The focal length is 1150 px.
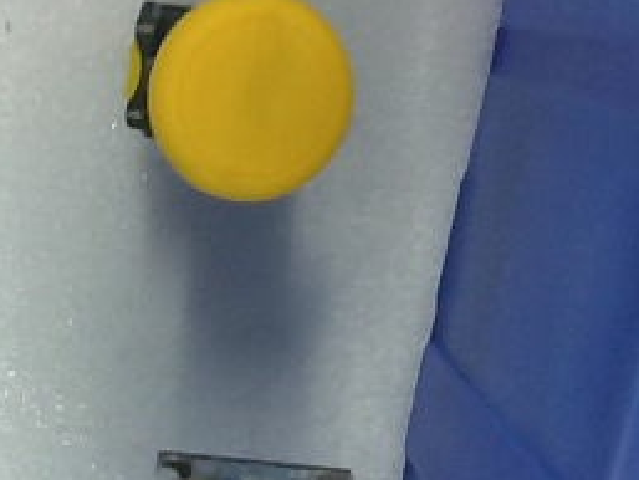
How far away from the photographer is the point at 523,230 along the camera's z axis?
26.8 cm

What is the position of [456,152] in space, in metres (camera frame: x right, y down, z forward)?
(0.035, -0.022, 0.302)

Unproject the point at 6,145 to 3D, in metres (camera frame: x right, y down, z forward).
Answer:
(-0.078, -0.024, 0.281)

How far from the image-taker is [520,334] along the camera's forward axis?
26.2 cm

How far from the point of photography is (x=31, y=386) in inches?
11.65

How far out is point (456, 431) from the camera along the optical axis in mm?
286

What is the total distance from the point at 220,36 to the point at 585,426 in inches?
4.04

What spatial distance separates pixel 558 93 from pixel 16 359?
0.488 ft

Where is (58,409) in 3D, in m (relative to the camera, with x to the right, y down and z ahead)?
(-0.069, 0.045, 0.298)

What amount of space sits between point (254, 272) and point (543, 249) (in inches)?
3.05

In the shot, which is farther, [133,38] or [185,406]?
[185,406]

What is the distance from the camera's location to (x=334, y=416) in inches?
12.27

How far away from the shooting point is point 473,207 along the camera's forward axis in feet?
0.97

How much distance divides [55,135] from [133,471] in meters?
0.09

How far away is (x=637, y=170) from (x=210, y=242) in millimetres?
114

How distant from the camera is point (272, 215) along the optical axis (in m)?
0.30

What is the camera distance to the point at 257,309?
0.30 meters

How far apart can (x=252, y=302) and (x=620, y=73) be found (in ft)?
0.37

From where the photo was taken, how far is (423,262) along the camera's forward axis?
307 mm
